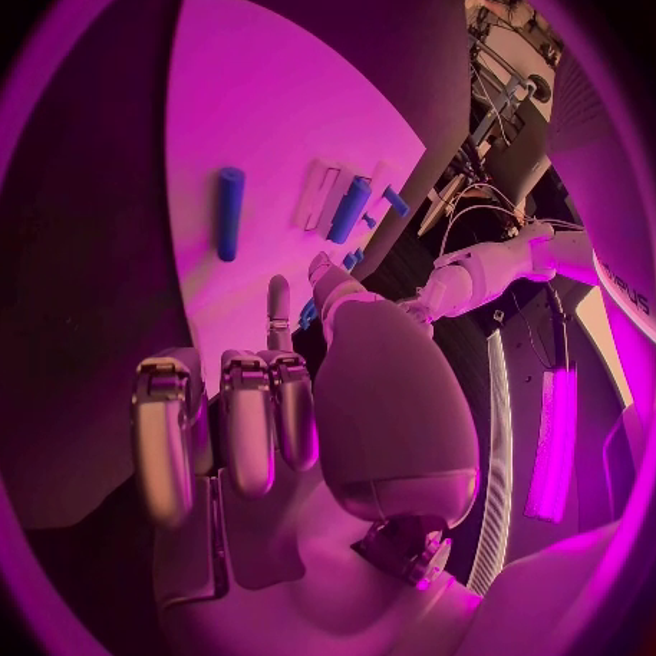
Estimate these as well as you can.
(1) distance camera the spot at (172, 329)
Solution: About 127 millimeters.
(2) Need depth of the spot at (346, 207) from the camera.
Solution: About 173 millimeters.
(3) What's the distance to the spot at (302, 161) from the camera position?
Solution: About 122 millimeters.
